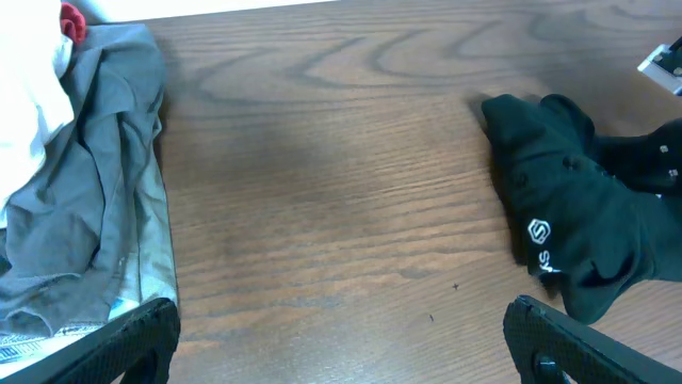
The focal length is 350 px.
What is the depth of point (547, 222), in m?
0.305
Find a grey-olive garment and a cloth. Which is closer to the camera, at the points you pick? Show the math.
Grey-olive garment: at (65, 245), depth: about 20.9 cm
Cloth: at (600, 227), depth: about 28.5 cm
Comparison: 20.9 < 28.5
Closer: grey-olive garment
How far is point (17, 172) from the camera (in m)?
0.203
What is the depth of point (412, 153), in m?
0.374
